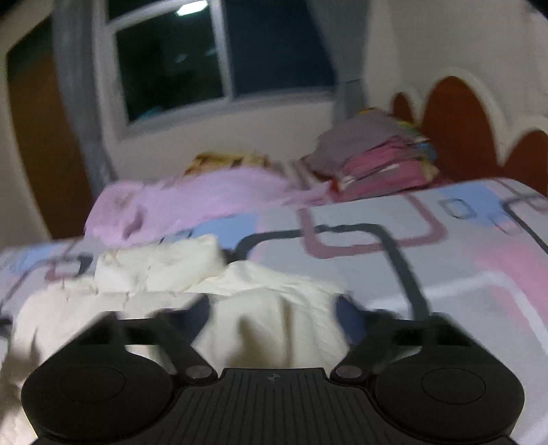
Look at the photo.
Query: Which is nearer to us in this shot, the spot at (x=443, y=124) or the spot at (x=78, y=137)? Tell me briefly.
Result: The spot at (x=443, y=124) is in front.
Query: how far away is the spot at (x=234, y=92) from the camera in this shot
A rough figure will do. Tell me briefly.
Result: Depth: 156 centimetres.
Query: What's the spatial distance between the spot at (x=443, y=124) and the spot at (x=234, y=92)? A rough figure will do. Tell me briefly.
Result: Somewhere around 136 centimetres.
